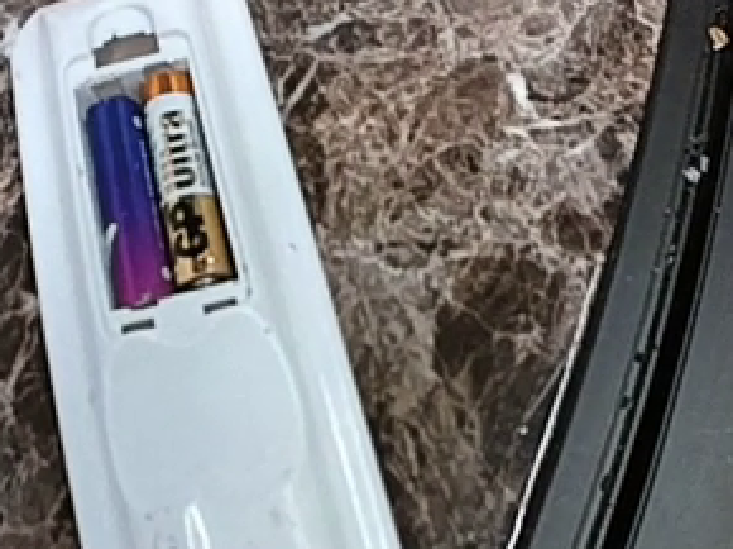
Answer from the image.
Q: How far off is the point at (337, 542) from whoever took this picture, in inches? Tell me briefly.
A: The point at (337, 542) sits 5 in from the camera.
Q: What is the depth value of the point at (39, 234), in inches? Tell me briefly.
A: Seen from the camera, the point at (39, 234) lies at a depth of 6 in.
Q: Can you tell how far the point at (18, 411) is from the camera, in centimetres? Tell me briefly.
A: Measured from the camera, the point at (18, 411) is 15 cm away.
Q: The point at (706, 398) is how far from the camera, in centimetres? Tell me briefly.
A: In this image, the depth of the point at (706, 398) is roughly 15 cm.
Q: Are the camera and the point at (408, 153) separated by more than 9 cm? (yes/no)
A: yes
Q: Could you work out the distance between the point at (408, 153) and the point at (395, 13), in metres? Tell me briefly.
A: The distance of the point at (408, 153) from the point at (395, 13) is about 0.04 m.
